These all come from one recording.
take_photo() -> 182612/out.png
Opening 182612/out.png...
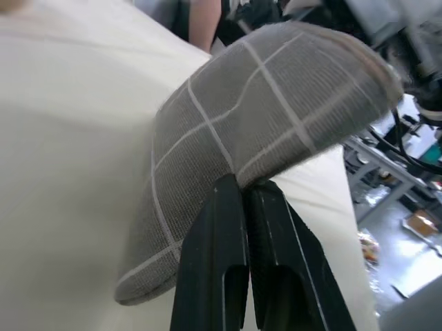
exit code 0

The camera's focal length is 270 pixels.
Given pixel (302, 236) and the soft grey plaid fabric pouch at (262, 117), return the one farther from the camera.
the soft grey plaid fabric pouch at (262, 117)
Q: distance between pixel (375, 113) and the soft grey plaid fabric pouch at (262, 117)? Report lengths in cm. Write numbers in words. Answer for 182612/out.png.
three centimetres
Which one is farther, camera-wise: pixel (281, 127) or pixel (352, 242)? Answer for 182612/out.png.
pixel (352, 242)
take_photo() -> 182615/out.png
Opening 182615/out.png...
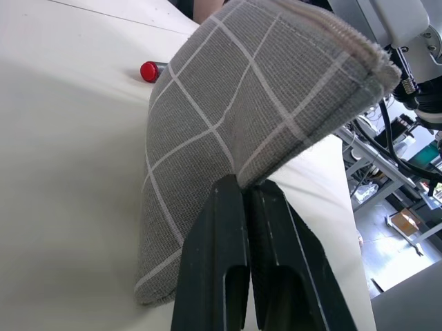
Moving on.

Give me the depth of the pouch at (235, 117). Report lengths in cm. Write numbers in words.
ten centimetres
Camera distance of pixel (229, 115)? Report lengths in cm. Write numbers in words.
eleven centimetres
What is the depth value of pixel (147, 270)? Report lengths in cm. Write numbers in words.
ten centimetres
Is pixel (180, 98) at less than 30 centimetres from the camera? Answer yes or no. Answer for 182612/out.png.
yes
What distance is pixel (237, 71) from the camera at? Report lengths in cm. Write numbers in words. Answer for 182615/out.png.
eleven centimetres
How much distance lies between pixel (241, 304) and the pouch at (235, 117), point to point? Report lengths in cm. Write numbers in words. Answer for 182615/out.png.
six centimetres
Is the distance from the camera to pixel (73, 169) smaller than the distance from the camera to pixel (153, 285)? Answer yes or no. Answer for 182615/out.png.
no
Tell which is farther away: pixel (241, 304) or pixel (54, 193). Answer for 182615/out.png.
pixel (54, 193)
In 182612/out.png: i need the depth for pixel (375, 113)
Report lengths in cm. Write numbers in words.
seven centimetres
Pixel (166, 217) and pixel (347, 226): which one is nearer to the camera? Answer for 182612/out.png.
pixel (166, 217)
